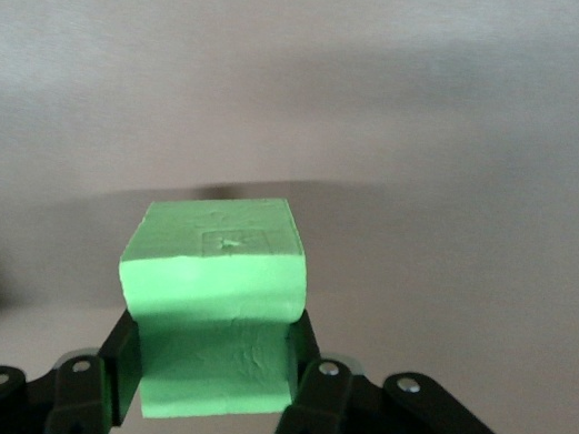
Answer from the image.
Can you estimate how wide the green block actually is, in cm? Just the number.

5.5

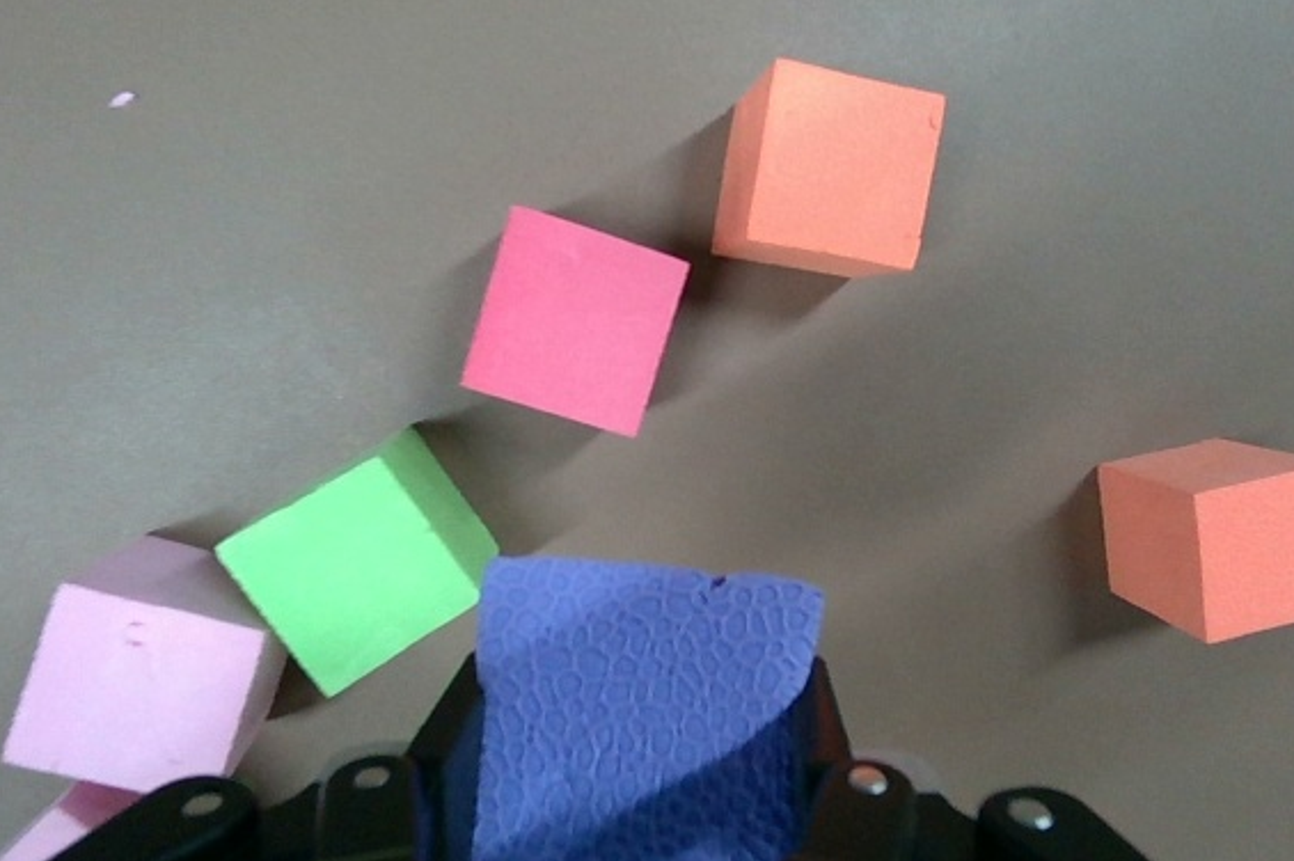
Can you estimate how wide the pink block at [571, 333] actually is, in cm? Just the number.

5.8

